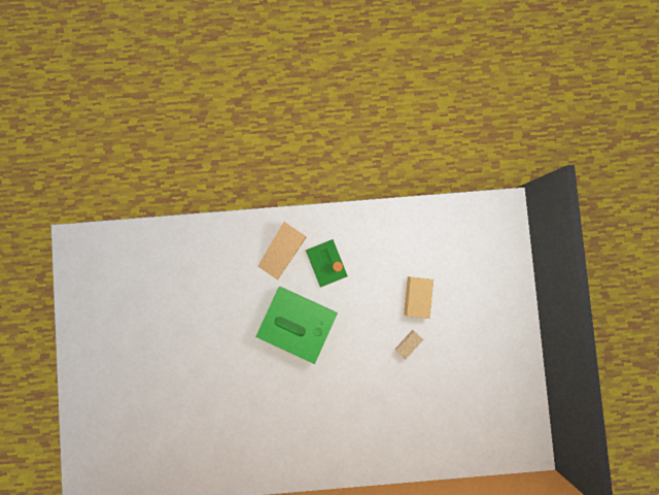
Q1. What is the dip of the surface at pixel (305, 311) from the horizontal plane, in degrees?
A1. 0°

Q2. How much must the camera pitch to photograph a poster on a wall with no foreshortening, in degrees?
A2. 87°

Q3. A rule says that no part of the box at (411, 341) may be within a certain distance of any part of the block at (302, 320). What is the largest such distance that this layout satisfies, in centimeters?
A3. 19 cm

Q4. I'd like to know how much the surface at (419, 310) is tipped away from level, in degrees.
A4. 0°

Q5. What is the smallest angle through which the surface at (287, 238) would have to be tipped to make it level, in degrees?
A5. 24°

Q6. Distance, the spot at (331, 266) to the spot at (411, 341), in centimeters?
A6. 31 cm

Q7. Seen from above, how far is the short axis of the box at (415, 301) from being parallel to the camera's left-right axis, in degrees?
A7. 2°

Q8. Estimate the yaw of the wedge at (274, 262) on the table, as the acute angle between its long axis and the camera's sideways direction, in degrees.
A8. 56°

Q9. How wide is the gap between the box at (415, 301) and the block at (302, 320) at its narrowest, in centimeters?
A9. 19 cm

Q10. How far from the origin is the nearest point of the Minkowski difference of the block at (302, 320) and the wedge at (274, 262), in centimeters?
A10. 2 cm

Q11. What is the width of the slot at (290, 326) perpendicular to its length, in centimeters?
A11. 3 cm

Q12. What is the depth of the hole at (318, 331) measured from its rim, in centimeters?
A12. 1 cm

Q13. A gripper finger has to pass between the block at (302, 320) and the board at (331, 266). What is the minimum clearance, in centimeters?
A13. 4 cm

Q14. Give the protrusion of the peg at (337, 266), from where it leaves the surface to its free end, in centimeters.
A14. 5 cm

